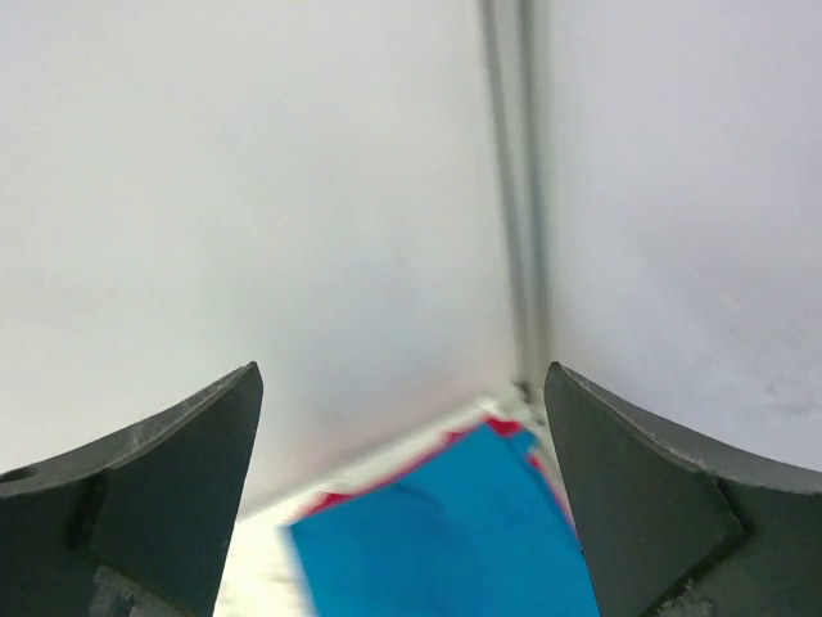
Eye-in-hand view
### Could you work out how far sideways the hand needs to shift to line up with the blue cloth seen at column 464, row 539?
0.053 meters right.

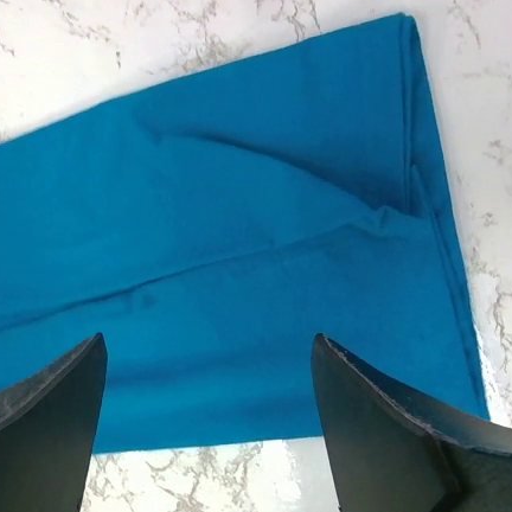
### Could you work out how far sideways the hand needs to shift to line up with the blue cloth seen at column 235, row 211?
0.015 meters right.

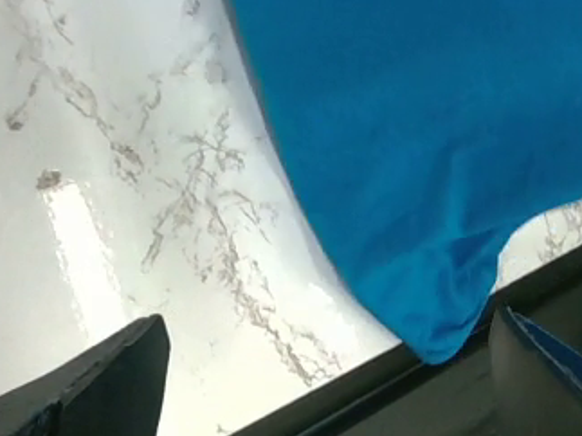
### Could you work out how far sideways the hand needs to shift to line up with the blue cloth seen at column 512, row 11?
0.069 meters right.

